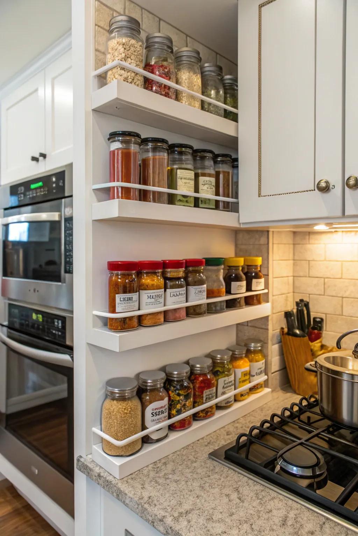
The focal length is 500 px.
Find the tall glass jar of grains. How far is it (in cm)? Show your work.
Pixel: (121, 416)
Endpoints: (121, 455), (122, 378)
Apparent size = √((122 − 121)² + (455 − 378)²) = 77 px
Real size ≈ 14.6 cm
Distance = focal length × real size ÷ apparent size = 500 × 14.6 ÷ 77 = 94.8 cm
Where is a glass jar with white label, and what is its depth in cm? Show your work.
Pixel: (153, 404)
Endpoints: (151, 370), (155, 442)
Apparent size = √((155 − 151)² + (442 − 370)²) = 72 px
Real size ≈ 14.1 cm
Distance = focal length × real size ÷ apparent size = 500 × 14.1 ÷ 72 = 97.9 cm
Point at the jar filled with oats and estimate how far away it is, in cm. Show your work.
Pixel: (125, 49)
Endpoints: (123, 15), (127, 81)
Apparent size = √((127 − 123)² + (81 − 15)²) = 66 px
Real size ≈ 12.5 cm
Distance = focal length × real size ÷ apparent size = 500 × 12.5 ÷ 66 = 94.7 cm
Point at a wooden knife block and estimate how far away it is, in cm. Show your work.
Pixel: (298, 364)
Endpoints: (282, 327), (307, 395)
Apparent size = √((307 − 282)² + (395 − 327)²) = 72 px
Real size ≈ 18.5 cm
Distance = focal length × real size ÷ apparent size = 500 × 18.5 ÷ 72 = 128.5 cm
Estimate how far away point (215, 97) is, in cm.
110.3
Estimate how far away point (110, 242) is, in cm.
99.2
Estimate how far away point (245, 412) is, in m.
1.171
